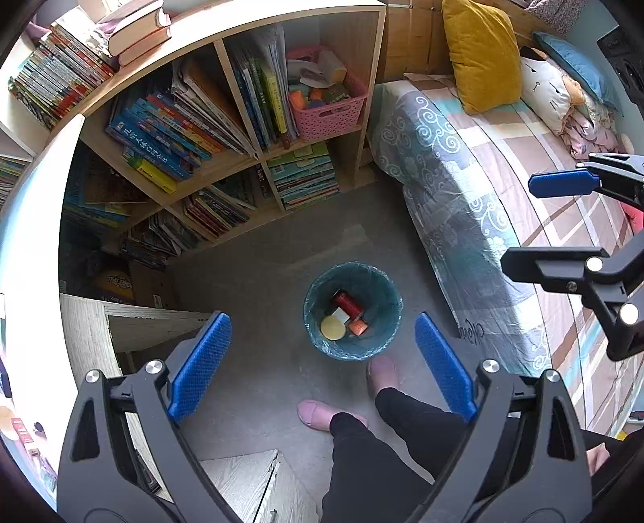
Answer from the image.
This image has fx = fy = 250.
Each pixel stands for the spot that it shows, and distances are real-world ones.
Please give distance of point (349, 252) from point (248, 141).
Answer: About 54.9 centimeters.
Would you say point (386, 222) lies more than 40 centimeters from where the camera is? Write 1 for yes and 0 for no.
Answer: 1
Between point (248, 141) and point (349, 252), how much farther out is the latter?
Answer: About 41.3 centimeters.
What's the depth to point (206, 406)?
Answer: About 73.8 centimeters.
